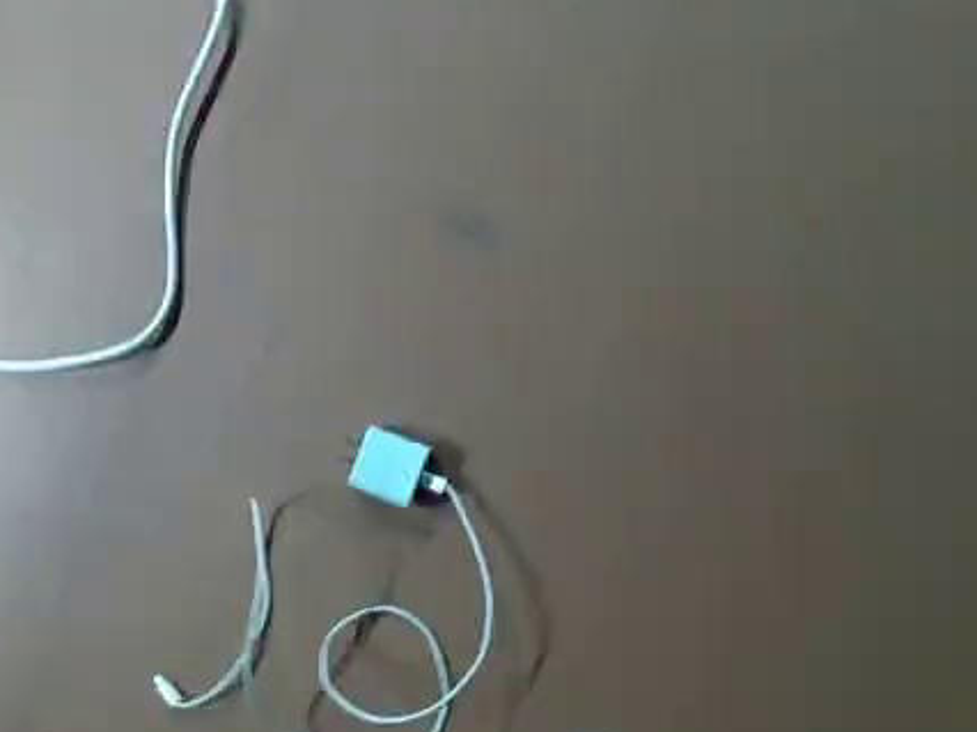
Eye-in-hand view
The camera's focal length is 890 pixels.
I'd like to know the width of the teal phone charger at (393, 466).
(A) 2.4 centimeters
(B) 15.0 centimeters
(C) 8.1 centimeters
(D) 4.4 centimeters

D

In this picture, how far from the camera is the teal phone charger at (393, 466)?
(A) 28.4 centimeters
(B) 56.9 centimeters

B

